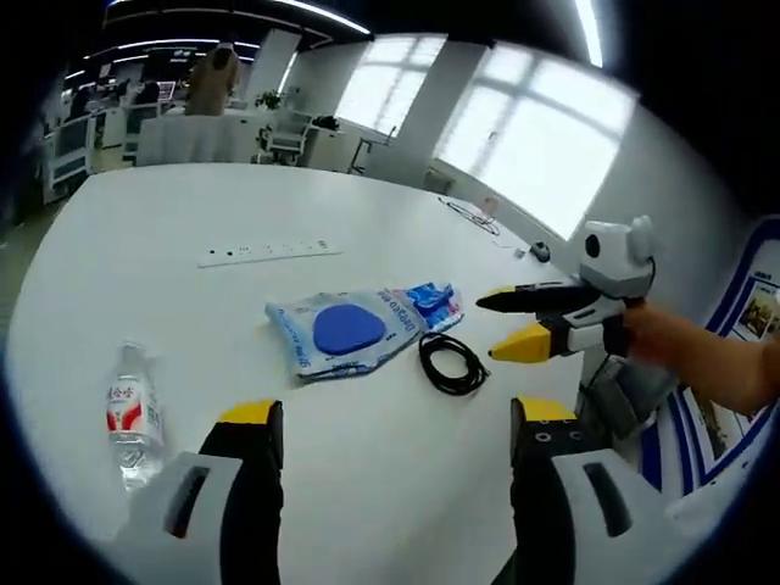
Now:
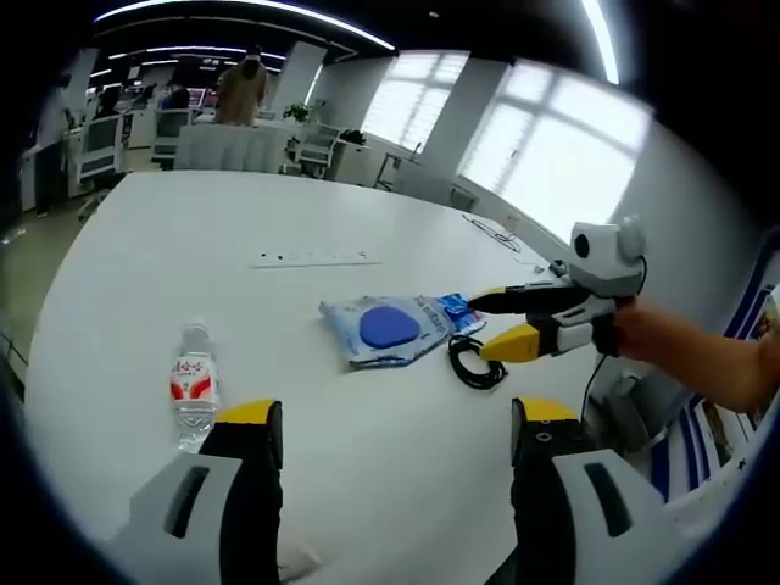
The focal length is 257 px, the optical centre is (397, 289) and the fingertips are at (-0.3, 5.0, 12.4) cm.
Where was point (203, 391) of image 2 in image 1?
[134, 420]
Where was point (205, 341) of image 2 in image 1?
[143, 358]
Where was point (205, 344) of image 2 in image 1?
[143, 361]
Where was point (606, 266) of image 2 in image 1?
[616, 266]
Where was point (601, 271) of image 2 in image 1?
[612, 271]
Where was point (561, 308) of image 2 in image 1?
[571, 309]
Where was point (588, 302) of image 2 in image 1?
[598, 303]
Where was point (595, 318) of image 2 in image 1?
[606, 319]
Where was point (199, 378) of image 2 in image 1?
[129, 406]
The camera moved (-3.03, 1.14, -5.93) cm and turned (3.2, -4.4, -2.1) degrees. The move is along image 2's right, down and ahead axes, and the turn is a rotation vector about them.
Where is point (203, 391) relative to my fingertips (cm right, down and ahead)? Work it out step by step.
In image 1: (134, 420)
Lens distortion: too large to triangulate
Depth by eye ≈ 16.4 cm
Right of the camera ≈ -16.9 cm
Down from the camera ≈ 8.9 cm
From the fingertips = (right, down, depth) - fingertips = (-16.9, 8.9, 16.4) - (-0.3, 5.0, 12.4) = (-16.6, 3.9, 4.0) cm
Between the fingers? no
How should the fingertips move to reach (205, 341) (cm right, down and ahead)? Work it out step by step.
In image 1: (143, 358)
Lens distortion: too large to triangulate
Depth by eye ≈ 21.8 cm
Right of the camera ≈ -20.8 cm
Down from the camera ≈ 5.7 cm
From the fingertips = (right, down, depth) - fingertips = (-20.8, 5.7, 21.8) - (-0.3, 5.0, 12.4) = (-20.5, 0.7, 9.4) cm
Between the fingers? no
